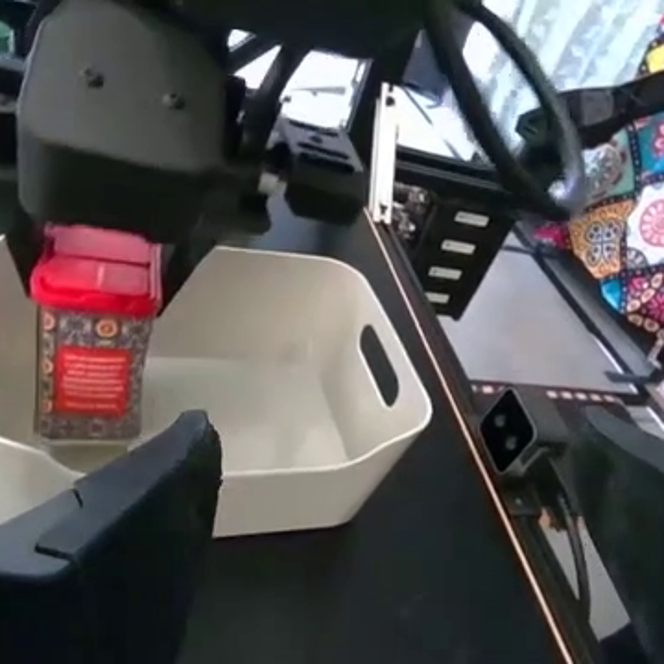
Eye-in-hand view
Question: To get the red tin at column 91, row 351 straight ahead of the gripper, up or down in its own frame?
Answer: Move the gripper down.

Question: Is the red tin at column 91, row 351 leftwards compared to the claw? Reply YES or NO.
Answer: YES

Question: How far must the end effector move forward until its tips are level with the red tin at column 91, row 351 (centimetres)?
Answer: 13cm more.

